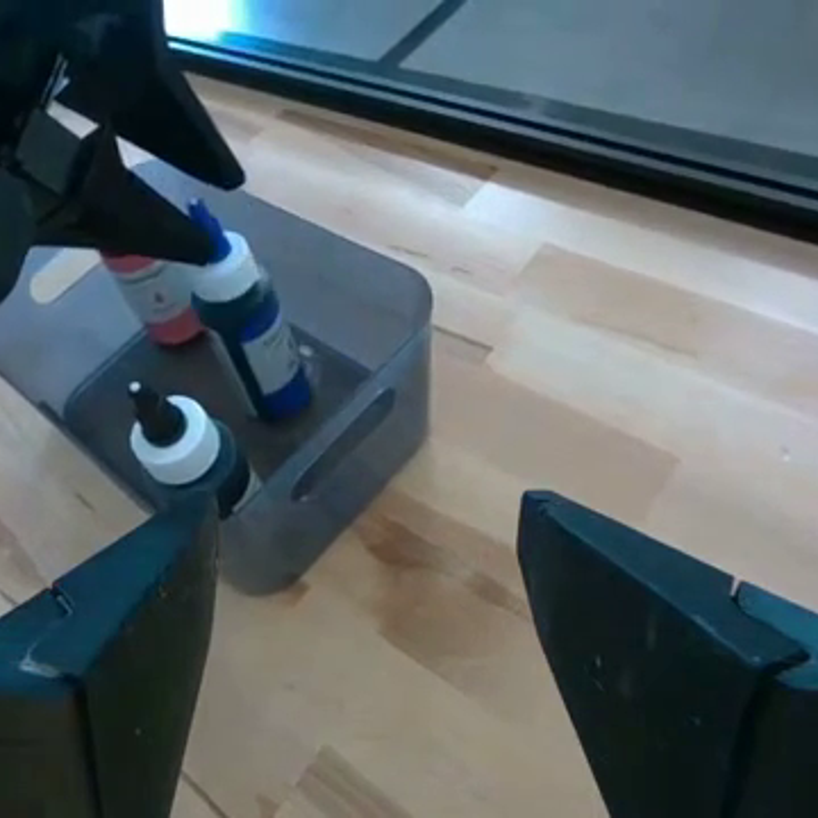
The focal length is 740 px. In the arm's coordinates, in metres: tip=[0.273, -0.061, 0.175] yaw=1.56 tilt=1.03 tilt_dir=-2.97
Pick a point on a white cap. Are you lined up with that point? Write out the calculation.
White cap: pixel (178, 444)
Going straight down, the gripper lands at: (502, 775)
Error right in the image ≈ -0.084 m
Error up in the image ≈ 0.086 m
Image right, in the arm's axes = (cos(yaw), sin(yaw)) = (cos(1.56), sin(1.56)) = (0.011, 1.000)
Image up, in the arm's axes = (-sin(yaw), cos(yaw)) = (-1.000, 0.011)
Move = error right × image right + error up × image up = -0.084 × (0.011, 1.000) + 0.086 × (-1.000, 0.011) = (-0.087, -0.083) m
Goal = tip + move = (0.273, -0.061) + (-0.087, -0.083) = (0.186, -0.144) m
Length of the move = √((-0.087)² + (-0.083)²) = 0.120 m
Lined up (within 0.02 m)? 0.120 ≥ 0.02, so no
